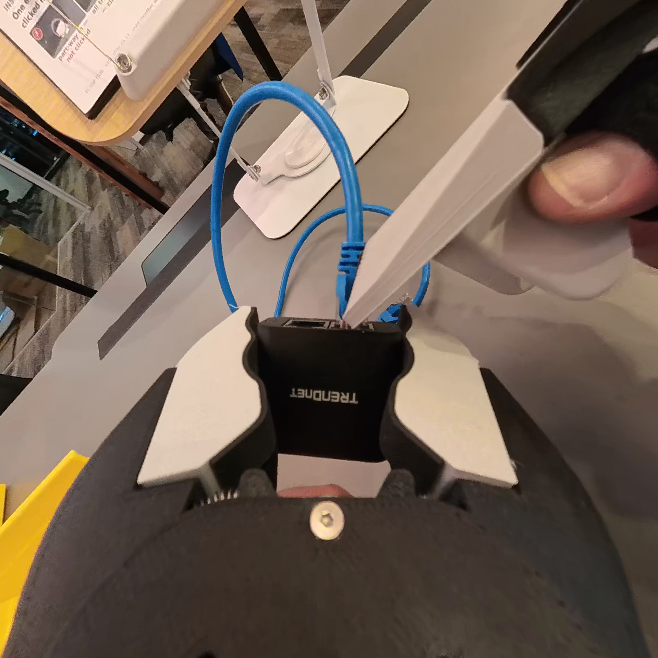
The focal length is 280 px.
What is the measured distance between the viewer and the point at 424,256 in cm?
7.6

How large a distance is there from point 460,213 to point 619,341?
0.164 m

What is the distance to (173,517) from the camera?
0.053 metres

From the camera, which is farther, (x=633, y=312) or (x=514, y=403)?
(x=633, y=312)

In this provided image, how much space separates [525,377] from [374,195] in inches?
8.47

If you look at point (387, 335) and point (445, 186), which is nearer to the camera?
point (445, 186)

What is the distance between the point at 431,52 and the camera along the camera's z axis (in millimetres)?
316

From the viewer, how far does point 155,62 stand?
0.206 metres

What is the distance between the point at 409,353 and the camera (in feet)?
0.311

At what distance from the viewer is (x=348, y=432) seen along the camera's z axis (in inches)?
4.00

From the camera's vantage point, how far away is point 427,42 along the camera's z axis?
1.069 ft

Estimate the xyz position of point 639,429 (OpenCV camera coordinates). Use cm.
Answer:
(16.0, 5.2, 14.2)

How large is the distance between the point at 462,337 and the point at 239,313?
157mm

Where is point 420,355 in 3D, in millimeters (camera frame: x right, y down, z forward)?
(31, 9, 93)

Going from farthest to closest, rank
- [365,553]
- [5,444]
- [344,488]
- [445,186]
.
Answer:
[5,444], [344,488], [445,186], [365,553]

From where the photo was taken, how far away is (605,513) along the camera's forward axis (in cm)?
13.9

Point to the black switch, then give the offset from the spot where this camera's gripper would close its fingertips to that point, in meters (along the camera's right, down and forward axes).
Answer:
(327, 384), offset (-0.001, 0.030, -0.043)

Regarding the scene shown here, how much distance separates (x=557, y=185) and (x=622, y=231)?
1.10 inches
